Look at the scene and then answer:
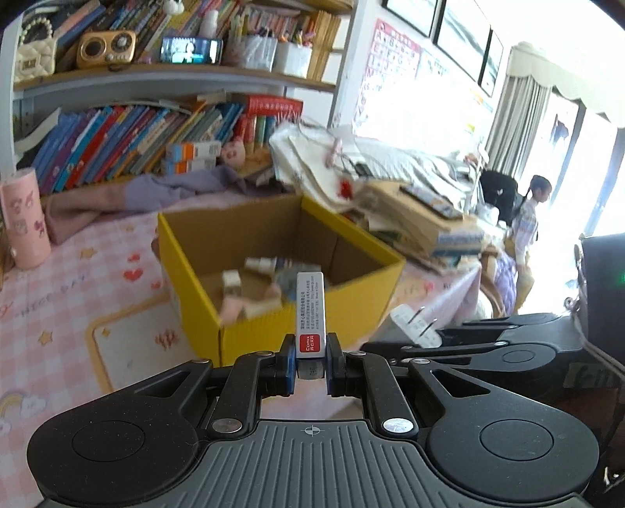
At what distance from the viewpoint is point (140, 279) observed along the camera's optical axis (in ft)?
1.270

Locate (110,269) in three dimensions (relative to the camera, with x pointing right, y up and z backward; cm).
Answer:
(-32.7, -0.1, -38.7)

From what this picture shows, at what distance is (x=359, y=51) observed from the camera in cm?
109.8

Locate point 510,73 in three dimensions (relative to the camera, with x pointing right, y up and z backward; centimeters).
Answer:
(236.4, 235.4, -230.4)

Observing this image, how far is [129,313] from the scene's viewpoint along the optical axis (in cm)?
32.8

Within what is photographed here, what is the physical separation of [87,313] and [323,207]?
37.8 cm

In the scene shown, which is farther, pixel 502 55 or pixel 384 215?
pixel 502 55

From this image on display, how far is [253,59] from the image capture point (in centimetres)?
57.7

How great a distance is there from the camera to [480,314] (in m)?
0.801

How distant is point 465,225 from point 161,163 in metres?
0.743

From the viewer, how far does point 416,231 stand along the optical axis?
585mm

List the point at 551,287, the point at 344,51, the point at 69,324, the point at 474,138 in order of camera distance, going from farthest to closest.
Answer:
the point at 474,138 → the point at 551,287 → the point at 344,51 → the point at 69,324

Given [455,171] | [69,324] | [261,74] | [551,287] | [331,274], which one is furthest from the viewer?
[551,287]

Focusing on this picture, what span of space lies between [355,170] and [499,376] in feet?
2.223

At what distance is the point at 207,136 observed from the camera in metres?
0.710

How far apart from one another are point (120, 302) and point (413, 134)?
1937mm

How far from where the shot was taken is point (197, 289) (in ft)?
0.750

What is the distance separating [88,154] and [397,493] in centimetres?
78.6

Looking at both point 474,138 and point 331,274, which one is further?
point 474,138

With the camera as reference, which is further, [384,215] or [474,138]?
[474,138]

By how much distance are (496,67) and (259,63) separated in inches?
117.26

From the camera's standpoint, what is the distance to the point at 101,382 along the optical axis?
0.780 feet

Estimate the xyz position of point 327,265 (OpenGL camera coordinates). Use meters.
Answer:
(0.021, 0.005, -0.455)
